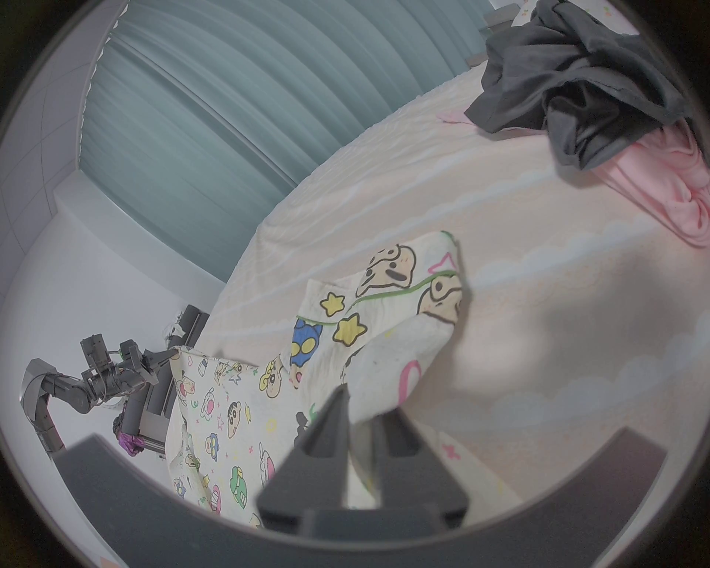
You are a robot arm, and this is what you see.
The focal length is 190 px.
Estimate the distance from the camera to the surface at (227, 294). No need to be exact. Answer: about 27 inches
Based on this photo, what's the distance between the surface at (311, 231) and the surface at (290, 276)? No need to be exact. Answer: about 4 inches
Work out which of the surface at (311, 231) and the surface at (491, 171) is closer to the camera. Answer: the surface at (491, 171)
